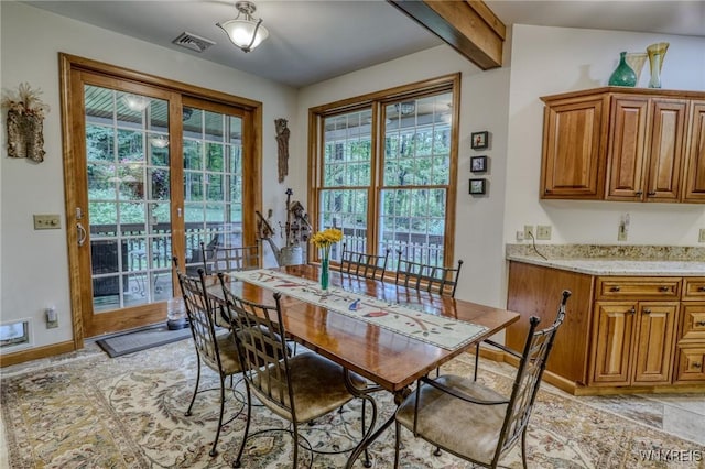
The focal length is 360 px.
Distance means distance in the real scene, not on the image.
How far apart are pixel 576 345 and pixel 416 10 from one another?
246 centimetres

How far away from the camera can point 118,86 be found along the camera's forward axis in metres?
3.37

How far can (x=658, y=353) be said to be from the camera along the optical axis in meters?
2.53

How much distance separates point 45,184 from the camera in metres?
2.93

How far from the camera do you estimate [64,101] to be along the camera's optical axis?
2.98 metres

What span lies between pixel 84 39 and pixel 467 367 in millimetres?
4228

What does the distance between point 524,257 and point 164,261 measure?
3487mm

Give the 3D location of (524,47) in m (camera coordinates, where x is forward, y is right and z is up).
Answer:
(2.88, 1.38, 1.49)

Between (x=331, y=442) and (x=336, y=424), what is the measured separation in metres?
0.16

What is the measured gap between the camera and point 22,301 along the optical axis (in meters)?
2.88

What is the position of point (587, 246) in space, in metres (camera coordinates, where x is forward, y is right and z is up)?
(2.98, 1.94, -0.10)

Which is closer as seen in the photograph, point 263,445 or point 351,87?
point 263,445

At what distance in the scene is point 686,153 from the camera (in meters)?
2.71

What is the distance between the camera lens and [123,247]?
3.50 metres

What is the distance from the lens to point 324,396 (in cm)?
165

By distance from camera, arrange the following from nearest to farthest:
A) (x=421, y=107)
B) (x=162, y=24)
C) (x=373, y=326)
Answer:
1. (x=373, y=326)
2. (x=162, y=24)
3. (x=421, y=107)

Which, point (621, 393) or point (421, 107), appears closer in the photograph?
point (621, 393)

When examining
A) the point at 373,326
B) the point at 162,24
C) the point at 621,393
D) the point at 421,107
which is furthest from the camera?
the point at 421,107

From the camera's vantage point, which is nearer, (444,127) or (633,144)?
(633,144)

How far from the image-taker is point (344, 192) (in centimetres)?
439

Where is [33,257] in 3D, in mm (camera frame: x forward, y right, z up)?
(2910, -2573, -182)

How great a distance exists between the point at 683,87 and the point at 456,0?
2097mm

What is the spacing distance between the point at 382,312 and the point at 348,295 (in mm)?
370
